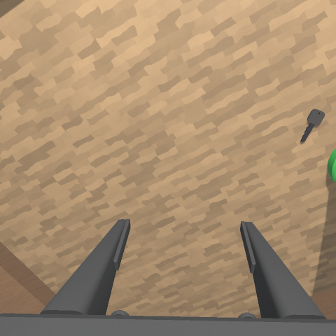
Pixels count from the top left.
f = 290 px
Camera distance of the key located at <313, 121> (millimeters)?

416 millimeters

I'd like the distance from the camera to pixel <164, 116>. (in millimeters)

431 millimeters

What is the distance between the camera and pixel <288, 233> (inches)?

20.1 inches

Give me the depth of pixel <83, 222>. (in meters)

0.524 meters

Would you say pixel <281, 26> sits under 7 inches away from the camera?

nope

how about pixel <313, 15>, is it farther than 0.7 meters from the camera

nope

